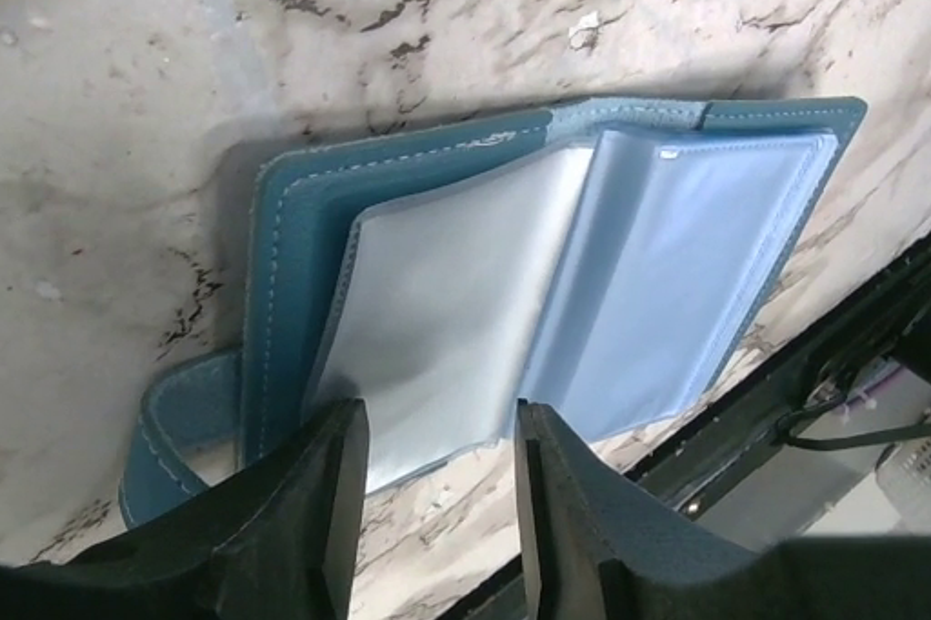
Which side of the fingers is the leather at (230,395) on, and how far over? left: 0.038m
